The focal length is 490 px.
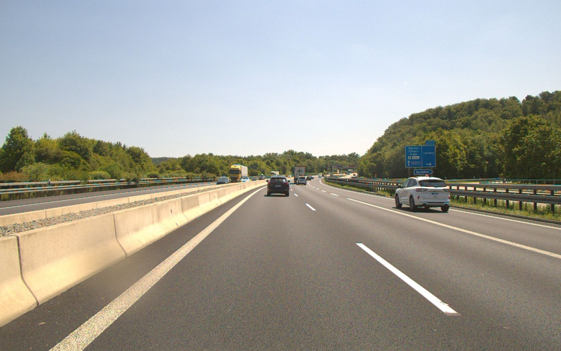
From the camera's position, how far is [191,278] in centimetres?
745

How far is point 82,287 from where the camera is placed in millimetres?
6800

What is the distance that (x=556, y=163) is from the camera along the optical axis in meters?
56.5

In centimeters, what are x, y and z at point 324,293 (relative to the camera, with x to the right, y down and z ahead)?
(60, 151, 663)

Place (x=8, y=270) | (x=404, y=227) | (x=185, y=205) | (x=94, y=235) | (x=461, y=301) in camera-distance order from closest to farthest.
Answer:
(x=8, y=270), (x=461, y=301), (x=94, y=235), (x=404, y=227), (x=185, y=205)

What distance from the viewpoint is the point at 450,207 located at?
22.7 meters

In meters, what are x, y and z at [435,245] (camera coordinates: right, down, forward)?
(3.61, 1.55, 11.38)

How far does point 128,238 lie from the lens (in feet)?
32.5

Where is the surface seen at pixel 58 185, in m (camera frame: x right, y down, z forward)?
(-20.11, 0.84, 44.60)

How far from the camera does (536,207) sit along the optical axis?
873 inches

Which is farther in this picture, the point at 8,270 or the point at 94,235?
the point at 94,235

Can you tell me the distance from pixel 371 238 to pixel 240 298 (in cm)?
687

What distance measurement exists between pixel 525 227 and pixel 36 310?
1543 centimetres

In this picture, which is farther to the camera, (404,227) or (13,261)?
(404,227)

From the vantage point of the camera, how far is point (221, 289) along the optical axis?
687 cm

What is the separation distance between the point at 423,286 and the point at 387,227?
8709 mm

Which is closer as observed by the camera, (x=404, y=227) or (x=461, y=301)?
(x=461, y=301)

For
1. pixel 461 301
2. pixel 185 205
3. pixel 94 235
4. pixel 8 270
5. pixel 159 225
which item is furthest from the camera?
pixel 185 205

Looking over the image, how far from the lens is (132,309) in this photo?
568cm

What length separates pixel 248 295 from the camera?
21.0 ft

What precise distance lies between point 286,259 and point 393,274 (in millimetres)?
2273

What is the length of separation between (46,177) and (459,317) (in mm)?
42222

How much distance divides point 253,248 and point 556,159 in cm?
5623
